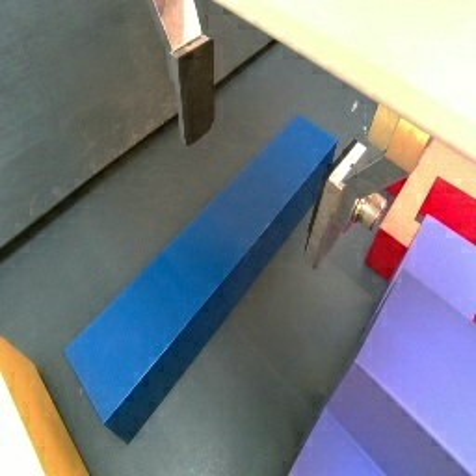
The blue bar located at (129, 357) less wide than 2 centimetres? (Y/N) N
So how far away from us is the blue bar located at (129, 357) in this picture? Round it. 14 centimetres
